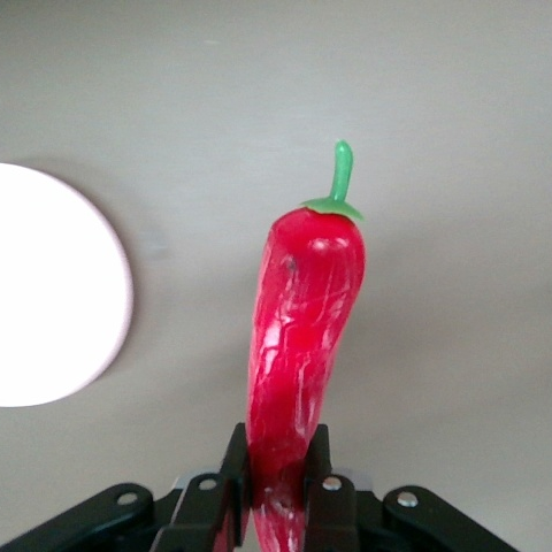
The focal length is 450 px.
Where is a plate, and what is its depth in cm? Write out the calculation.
Pixel: (18, 288)
Opposite edges: (35, 170), (35, 405)
Size in the image = 405 - 170 = 235 px
True size ≈ 19.6 cm
Distance = focal length * true size / size in the image = 450 * 19.6 / 235 = 37.5 cm
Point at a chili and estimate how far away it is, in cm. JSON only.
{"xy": [303, 344], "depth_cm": 12.5}
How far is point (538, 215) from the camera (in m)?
0.390
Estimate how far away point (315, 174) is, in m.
0.376
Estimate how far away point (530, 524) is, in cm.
43.8
